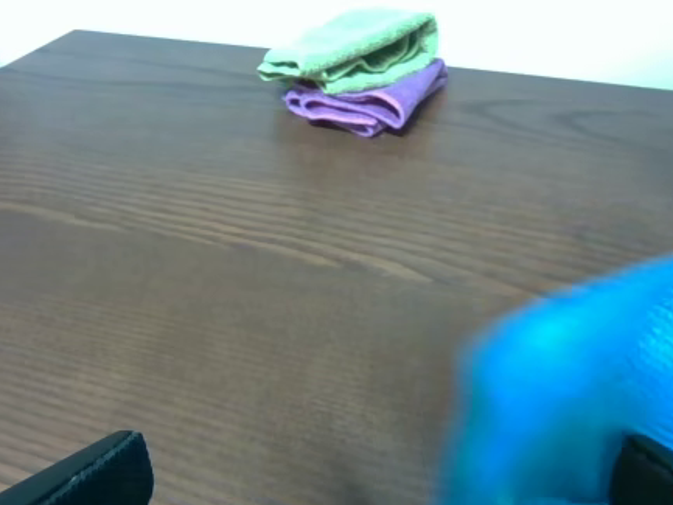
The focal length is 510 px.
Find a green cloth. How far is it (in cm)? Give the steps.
Position in the image: (375, 45)
Opposite edges: (262, 63), (437, 38)
Size in the image = √((437 - 262)² + (63 - 38)²) = 177 px
Physical size ≈ 16.7 cm
Depth = focal length × physical size / size in the image = 510 × 16.7 / 177 = 48.1 cm
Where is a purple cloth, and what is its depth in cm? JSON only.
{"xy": [367, 111], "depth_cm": 43.9}
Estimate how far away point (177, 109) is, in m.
0.492
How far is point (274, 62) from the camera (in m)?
0.428
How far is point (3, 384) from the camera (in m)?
0.267
